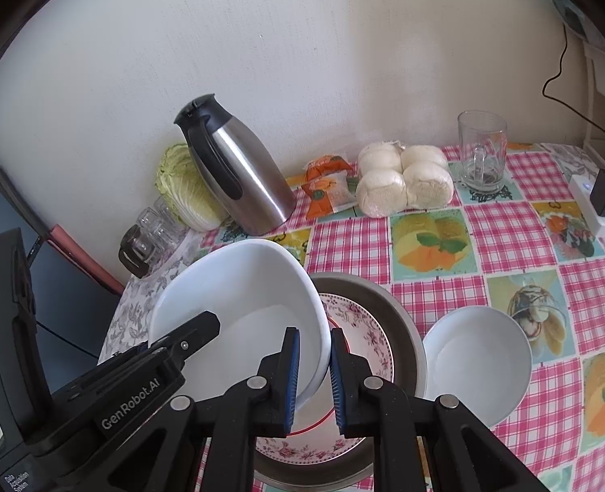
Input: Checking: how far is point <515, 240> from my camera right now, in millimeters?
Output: 248 mm
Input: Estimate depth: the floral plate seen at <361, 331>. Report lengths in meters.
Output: 0.240 m
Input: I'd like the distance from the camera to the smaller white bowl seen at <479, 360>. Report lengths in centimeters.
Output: 17.9 cm
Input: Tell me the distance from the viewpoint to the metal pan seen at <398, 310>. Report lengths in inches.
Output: 8.5 in
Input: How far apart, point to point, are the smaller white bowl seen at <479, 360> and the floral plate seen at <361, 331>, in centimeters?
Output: 12.9 cm
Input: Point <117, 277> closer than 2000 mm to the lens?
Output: yes
